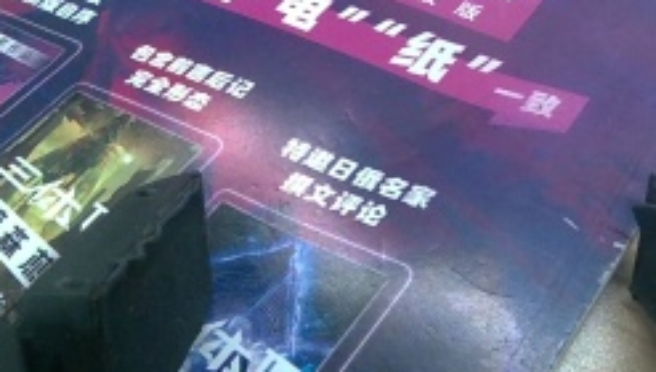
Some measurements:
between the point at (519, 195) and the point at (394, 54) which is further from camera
point at (394, 54)
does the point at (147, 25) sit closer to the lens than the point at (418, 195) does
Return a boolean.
false
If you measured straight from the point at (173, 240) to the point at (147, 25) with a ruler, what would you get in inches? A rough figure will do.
3
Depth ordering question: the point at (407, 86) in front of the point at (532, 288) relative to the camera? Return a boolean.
false
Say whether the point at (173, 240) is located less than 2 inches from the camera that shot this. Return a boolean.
false
